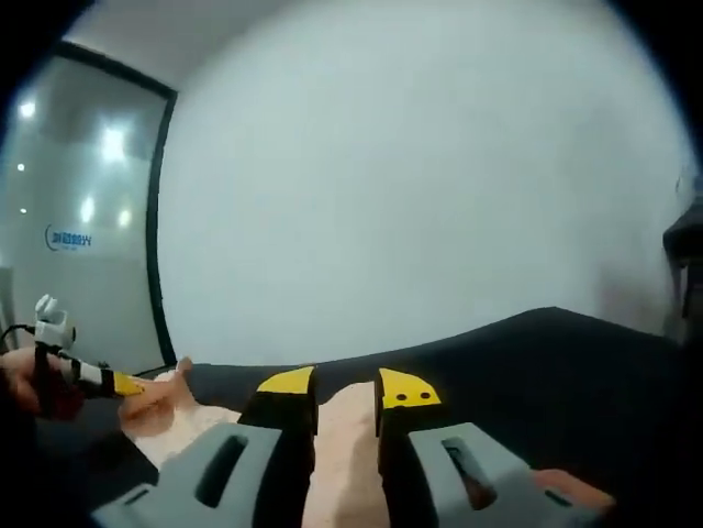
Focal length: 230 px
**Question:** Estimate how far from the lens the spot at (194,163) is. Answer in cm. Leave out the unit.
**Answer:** 69.6

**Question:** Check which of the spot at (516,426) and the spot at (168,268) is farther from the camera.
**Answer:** spot at (168,268)

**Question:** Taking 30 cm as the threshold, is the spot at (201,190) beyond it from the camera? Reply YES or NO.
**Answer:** YES

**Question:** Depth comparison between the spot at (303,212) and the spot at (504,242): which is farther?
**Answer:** spot at (303,212)

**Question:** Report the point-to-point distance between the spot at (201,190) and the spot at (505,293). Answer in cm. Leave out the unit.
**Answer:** 93.9

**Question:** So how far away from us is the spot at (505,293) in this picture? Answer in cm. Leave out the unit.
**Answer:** 39.6

